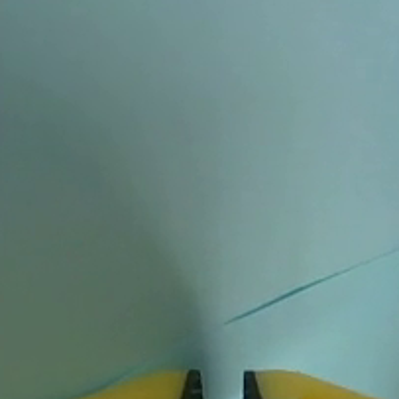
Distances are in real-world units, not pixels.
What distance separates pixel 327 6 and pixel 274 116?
15 mm

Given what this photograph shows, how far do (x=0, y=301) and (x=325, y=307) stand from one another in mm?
52

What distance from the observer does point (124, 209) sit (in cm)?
8.1

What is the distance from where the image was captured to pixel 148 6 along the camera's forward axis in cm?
7.4

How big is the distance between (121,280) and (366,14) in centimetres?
4.5

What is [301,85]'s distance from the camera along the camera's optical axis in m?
0.093

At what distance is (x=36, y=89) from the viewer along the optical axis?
0.069 m

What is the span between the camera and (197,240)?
0.294ft

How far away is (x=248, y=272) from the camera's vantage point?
9.7 cm

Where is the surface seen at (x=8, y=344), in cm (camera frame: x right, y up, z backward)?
(-1.8, -1.4, -7.7)

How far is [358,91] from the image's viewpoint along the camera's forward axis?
100 mm

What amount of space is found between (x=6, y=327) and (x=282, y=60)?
4.2 cm

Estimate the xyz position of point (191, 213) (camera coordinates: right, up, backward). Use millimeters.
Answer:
(-1, -1, -87)

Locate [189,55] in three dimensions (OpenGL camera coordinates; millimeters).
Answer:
(-1, 15, -79)

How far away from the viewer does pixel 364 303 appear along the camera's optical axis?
0.386ft

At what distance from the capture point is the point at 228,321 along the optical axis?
98 mm

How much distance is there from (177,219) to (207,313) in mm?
15
